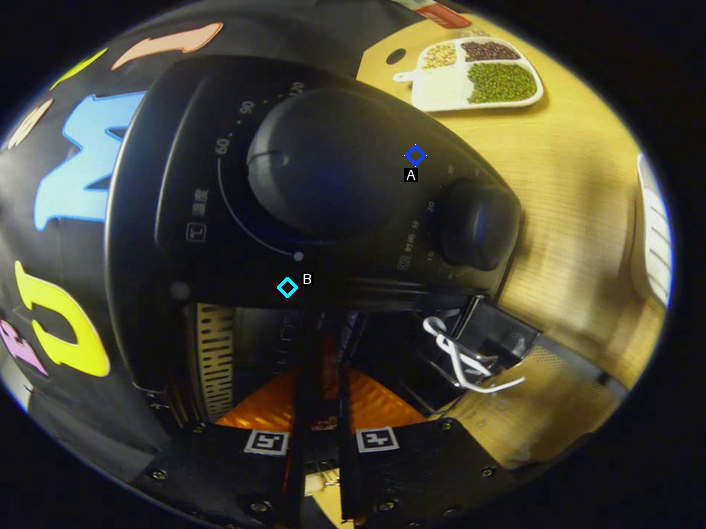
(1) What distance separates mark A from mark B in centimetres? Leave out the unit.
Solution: 6.0
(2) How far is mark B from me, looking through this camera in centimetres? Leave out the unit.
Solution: 6.0
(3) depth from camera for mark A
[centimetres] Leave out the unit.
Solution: 6.6
